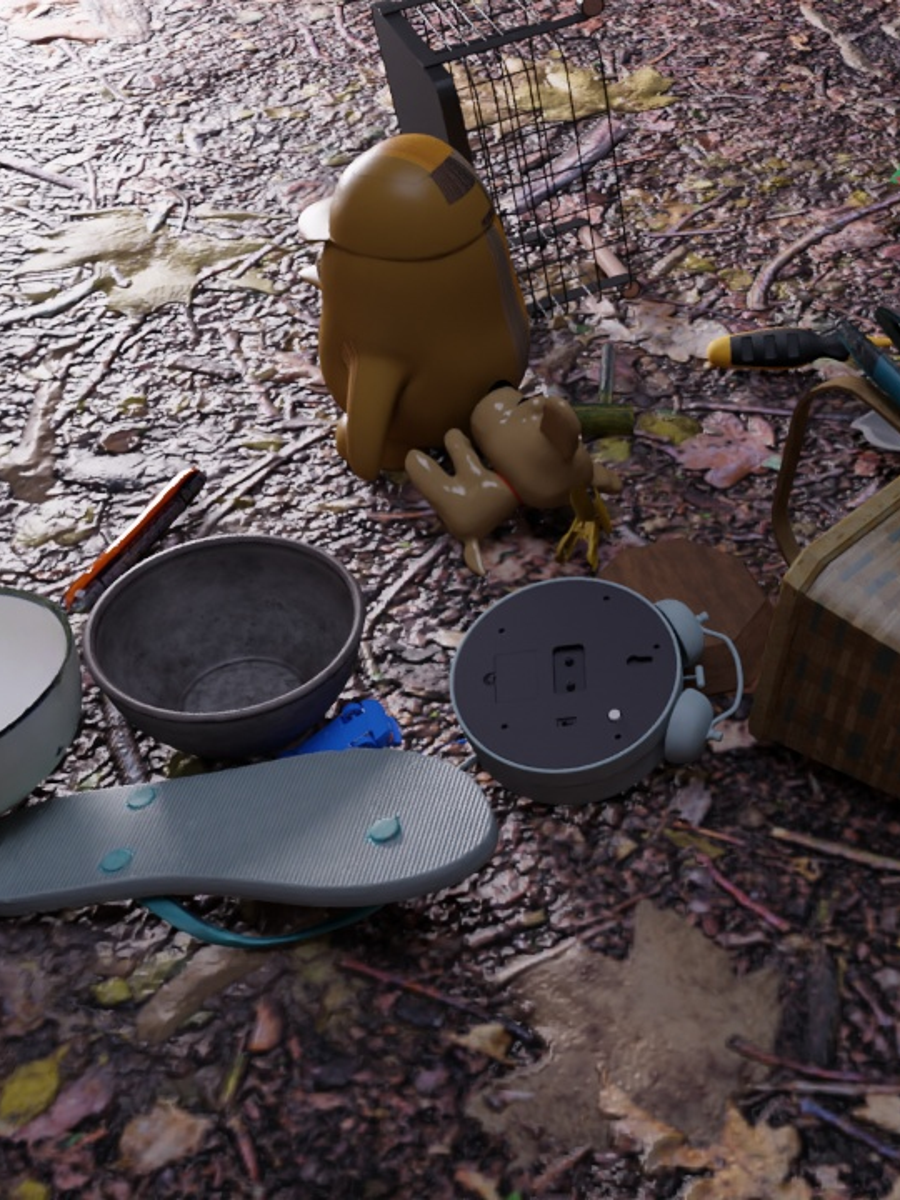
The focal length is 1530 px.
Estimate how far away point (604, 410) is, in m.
1.067
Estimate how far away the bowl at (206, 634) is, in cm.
82.9
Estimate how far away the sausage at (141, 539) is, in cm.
94.2
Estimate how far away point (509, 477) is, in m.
0.901
